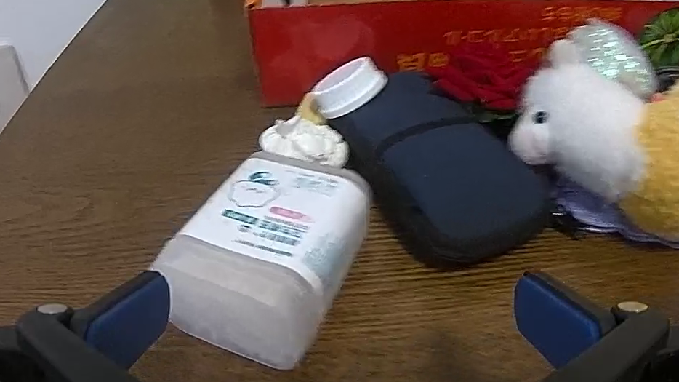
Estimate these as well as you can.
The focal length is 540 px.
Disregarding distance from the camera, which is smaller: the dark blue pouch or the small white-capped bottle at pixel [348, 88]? The small white-capped bottle
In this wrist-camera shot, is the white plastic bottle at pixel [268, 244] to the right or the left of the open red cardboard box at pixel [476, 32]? Left
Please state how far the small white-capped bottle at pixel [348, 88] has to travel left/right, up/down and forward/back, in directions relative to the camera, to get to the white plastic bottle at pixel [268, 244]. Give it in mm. Left by 31 mm, down by 68 mm and back by 99 mm
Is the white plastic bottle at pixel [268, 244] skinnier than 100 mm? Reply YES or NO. YES
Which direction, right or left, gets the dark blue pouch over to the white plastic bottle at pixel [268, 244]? Left
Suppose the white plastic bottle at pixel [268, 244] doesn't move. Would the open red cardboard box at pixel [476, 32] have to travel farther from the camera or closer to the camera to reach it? Closer
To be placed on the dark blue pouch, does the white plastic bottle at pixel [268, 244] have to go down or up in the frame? Up
